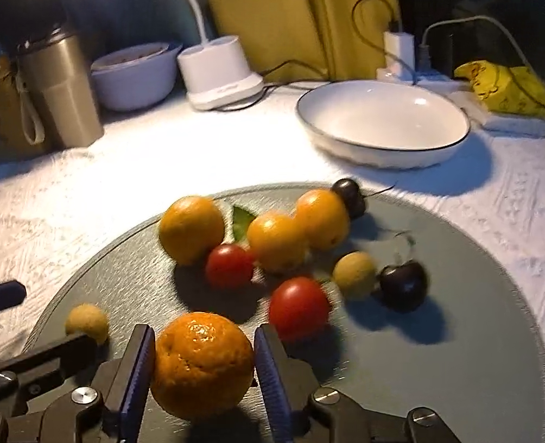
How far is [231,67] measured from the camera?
431mm

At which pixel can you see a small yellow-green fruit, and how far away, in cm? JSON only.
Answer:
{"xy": [88, 321], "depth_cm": 15.1}

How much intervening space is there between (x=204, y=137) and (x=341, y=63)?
0.24 meters

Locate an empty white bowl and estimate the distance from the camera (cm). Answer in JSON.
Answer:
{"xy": [381, 122], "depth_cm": 33.6}

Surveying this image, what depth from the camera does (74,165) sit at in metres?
0.34

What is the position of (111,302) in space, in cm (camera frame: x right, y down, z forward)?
(-10.0, 5.0, 18.8)

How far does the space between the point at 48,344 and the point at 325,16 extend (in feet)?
1.58

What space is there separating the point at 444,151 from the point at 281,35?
11.94 inches

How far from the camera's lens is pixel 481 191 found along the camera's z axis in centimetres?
24.6

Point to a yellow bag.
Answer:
(502,87)

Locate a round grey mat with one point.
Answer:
(480, 378)

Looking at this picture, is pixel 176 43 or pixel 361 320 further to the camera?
pixel 176 43

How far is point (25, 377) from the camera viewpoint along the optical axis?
0.09 m

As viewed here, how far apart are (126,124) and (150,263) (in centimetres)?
28.5

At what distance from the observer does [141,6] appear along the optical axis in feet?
1.43

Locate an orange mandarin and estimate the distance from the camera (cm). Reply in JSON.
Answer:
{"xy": [202, 365], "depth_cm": 10.3}

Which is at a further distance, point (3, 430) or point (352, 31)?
point (352, 31)

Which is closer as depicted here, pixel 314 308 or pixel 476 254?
pixel 314 308

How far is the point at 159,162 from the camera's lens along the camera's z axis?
32.1 centimetres

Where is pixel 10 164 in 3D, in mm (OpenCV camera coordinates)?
(-380, -95, 378)

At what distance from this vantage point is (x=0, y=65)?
0.31 m

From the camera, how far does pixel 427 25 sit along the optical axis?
41.2 cm
